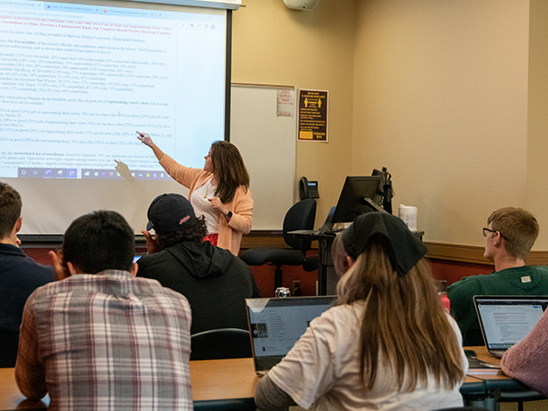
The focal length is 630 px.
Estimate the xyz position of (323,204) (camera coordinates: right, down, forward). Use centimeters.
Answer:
(46, -1, 584)

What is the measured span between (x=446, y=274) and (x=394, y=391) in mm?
3534

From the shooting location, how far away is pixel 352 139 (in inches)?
235

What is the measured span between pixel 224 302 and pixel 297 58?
385cm

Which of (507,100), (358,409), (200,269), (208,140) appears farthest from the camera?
(208,140)

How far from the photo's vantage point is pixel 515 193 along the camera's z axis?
408 cm

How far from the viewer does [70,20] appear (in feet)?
15.5

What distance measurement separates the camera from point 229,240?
14.3 feet

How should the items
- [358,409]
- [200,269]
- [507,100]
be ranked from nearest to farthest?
[358,409] < [200,269] < [507,100]

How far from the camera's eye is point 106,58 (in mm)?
4796

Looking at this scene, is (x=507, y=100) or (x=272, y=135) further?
(x=272, y=135)

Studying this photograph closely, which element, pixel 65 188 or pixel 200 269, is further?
pixel 65 188

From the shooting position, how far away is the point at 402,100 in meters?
5.24

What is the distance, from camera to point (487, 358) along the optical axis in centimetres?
213

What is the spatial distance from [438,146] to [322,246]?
1.21 meters

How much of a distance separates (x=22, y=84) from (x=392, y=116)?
297 cm

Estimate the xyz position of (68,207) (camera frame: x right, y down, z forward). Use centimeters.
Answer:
(-157, 2, 478)

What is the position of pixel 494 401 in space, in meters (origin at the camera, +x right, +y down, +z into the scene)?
(0.64, 0.57, 1.85)

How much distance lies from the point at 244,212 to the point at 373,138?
6.06 feet

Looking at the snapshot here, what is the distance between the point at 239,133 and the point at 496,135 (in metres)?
2.23

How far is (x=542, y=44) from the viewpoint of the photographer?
159 inches

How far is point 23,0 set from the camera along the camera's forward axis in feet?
15.1
